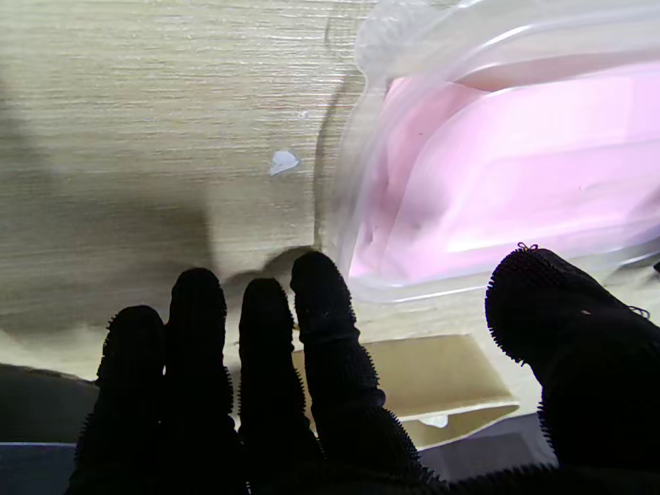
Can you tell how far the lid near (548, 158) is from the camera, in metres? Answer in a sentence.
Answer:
Relative to the camera, the lid near (548, 158) sits at a depth of 0.13 m.
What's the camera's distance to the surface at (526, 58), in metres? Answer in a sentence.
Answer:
The camera sees the surface at (526, 58) at a depth of 0.10 m.
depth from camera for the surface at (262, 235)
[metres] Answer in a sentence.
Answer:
The surface at (262, 235) has a depth from the camera of 0.13 m.
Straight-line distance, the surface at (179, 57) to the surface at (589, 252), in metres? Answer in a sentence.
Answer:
The actual distance between the surface at (179, 57) and the surface at (589, 252) is close to 0.19 m.
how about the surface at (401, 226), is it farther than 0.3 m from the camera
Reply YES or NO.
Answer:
NO
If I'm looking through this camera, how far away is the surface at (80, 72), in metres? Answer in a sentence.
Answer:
The camera is separated from the surface at (80, 72) by 0.07 m.
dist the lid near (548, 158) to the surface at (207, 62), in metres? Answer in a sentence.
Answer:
The straight-line distance between the lid near (548, 158) and the surface at (207, 62) is 0.11 m.
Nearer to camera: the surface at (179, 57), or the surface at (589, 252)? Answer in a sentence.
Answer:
In the depth comparison of the surface at (179, 57) and the surface at (589, 252), the closer one is the surface at (179, 57).
